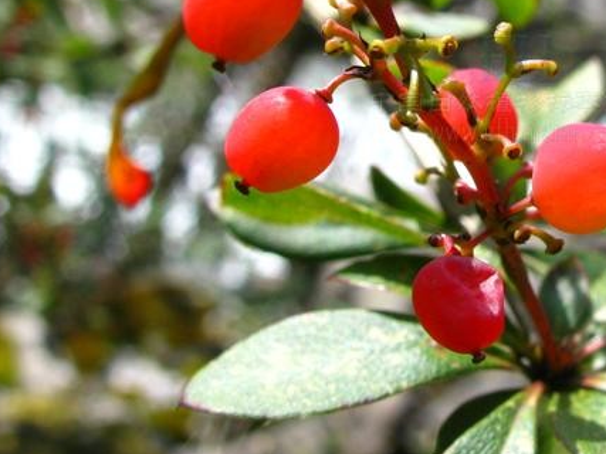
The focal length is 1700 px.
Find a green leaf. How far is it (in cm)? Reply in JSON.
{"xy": [320, 365], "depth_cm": 13.8}
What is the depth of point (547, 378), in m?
0.15
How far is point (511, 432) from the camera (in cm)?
13.7
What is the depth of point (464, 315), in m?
0.12
